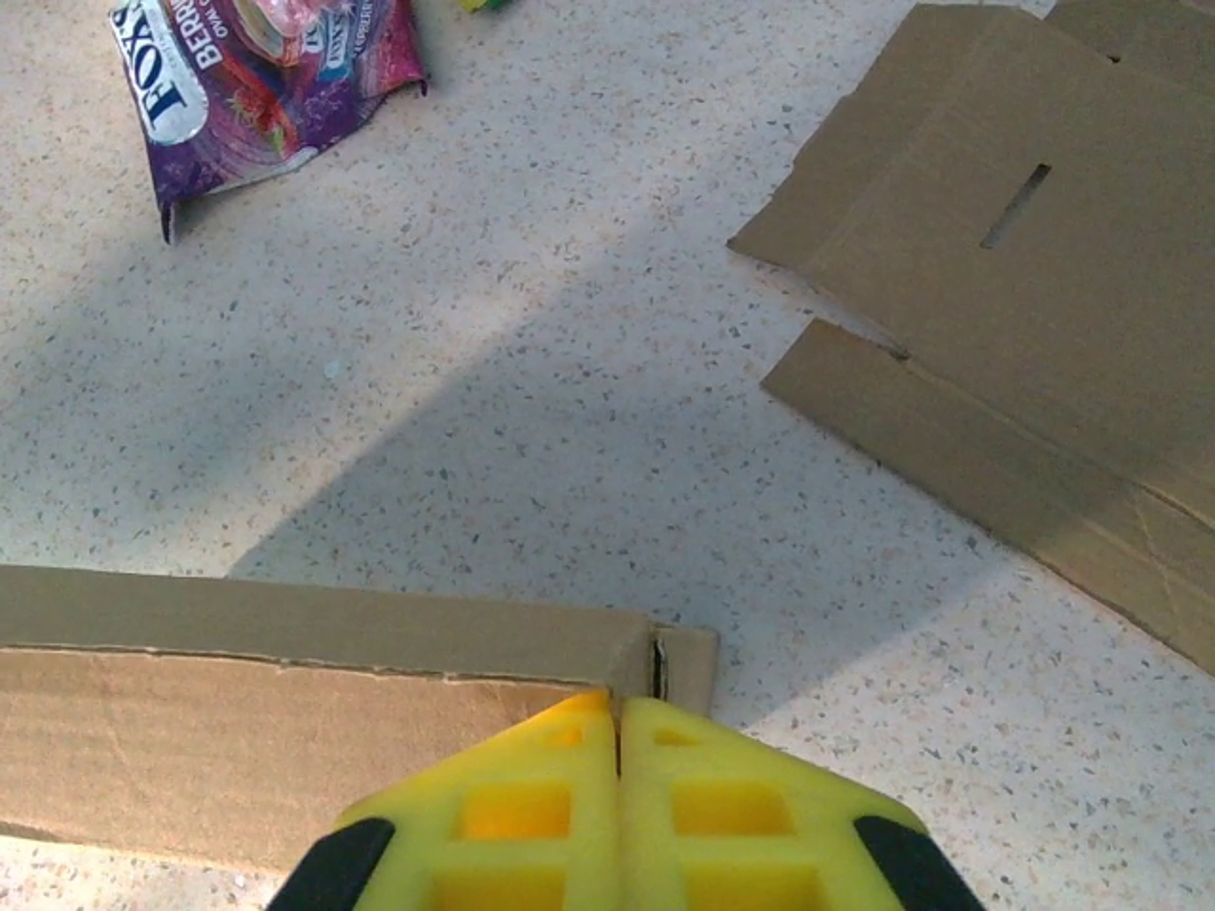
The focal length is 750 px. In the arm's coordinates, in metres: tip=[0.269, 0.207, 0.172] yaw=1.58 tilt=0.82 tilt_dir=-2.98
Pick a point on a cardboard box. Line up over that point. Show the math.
Cardboard box: pixel (300, 712)
Spot straight below the gripper: (703, 736)
Error right in the picture: about -0.051 m
Error up in the picture: about 0.003 m
Picture right, in the arm's axes = (cos(yaw), sin(yaw)) = (cos(1.58), sin(1.58)) = (-0.009, 1.000)
Picture up, in the arm's axes = (-sin(yaw), cos(yaw)) = (-1.000, -0.009)
Move = error right * picture right + error up * picture up = -0.051 * (-0.009, 1.000) + 0.003 * (-1.000, -0.009) = (-0.003, -0.051) m
New position = tip + move = (0.269, 0.207) + (-0.003, -0.051) = (0.266, 0.156) m
Distance to move = sqrt((-0.003)^2 + (-0.051)^2) = 0.051 m
Lined up already (within 0.02 m)? 0.051 >= 0.02, so no
